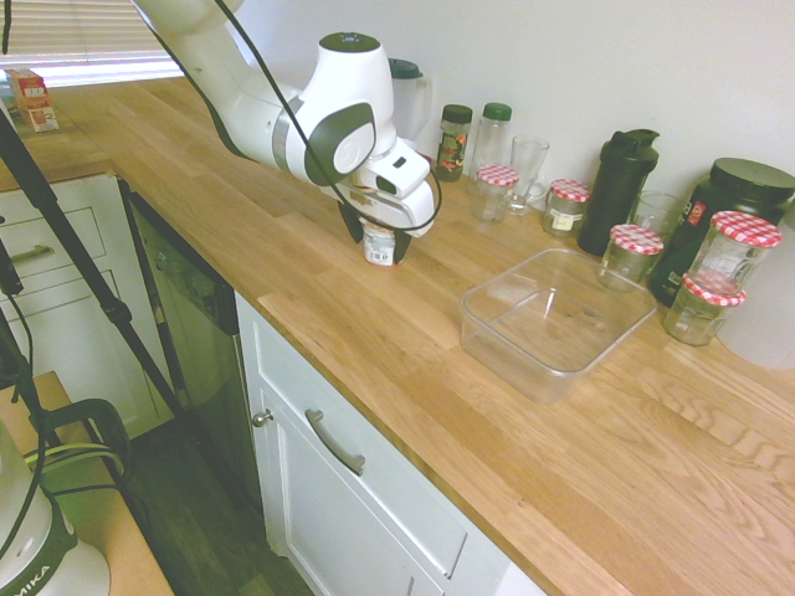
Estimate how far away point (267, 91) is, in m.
0.539
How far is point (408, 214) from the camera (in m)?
0.663
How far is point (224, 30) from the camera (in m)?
0.483
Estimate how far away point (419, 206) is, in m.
0.649
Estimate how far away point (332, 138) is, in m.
0.510
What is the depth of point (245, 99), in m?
0.539
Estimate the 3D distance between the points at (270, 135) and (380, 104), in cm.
13.5
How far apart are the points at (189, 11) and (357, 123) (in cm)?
20.7
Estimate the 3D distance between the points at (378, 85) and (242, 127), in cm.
15.9
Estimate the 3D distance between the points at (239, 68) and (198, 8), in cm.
18.5
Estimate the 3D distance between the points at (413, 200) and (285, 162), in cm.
17.9
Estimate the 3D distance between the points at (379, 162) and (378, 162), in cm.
0.2
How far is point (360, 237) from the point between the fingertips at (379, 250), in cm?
4.0
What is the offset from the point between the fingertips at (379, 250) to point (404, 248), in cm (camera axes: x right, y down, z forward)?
4.1, 0.3, -5.0
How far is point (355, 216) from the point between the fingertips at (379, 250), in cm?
7.0
